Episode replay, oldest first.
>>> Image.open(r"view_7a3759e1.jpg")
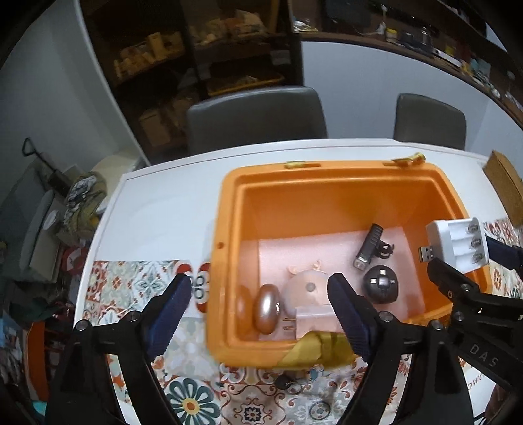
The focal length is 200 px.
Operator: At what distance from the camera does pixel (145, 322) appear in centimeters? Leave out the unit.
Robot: 6.8
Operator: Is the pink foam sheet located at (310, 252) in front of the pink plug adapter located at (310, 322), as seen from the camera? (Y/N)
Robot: N
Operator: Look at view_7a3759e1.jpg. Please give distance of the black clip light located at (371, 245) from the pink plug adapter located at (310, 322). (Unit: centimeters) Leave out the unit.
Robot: 14.1
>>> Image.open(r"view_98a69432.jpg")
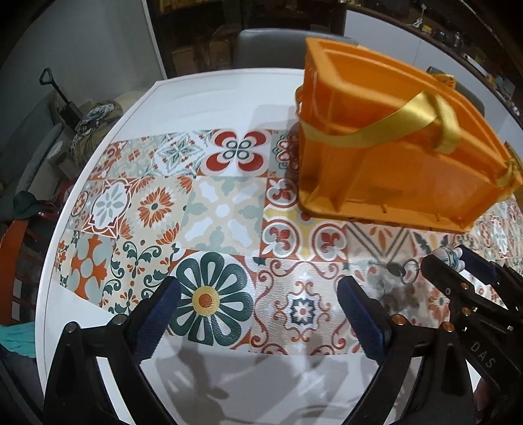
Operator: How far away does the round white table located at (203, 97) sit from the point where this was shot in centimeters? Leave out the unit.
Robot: 35.8
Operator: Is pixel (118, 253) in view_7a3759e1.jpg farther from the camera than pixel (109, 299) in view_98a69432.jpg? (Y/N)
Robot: Y
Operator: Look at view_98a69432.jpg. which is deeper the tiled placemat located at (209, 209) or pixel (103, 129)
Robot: pixel (103, 129)
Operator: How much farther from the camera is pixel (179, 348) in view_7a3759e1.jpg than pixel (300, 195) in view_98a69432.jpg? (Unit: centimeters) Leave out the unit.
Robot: 3.6
